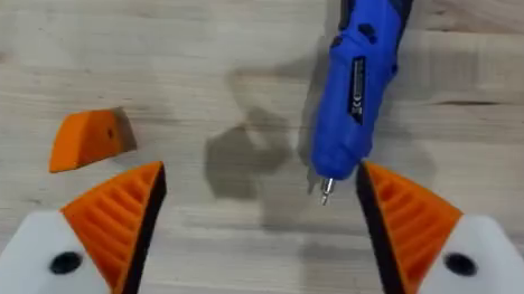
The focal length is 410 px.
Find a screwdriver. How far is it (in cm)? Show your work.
Position in the image: (376, 5)
Edges: (328, 71), (387, 83)
Size in the image = √((387 - 328)² + (83 - 71)²) = 60 px
Real size ≈ 4.7 cm
Distance = focal length · real size / size in the image = 410 · 4.7 / 60 = 32.1 cm
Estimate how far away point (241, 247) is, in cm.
37.5
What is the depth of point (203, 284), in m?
0.381
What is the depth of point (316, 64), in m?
0.350
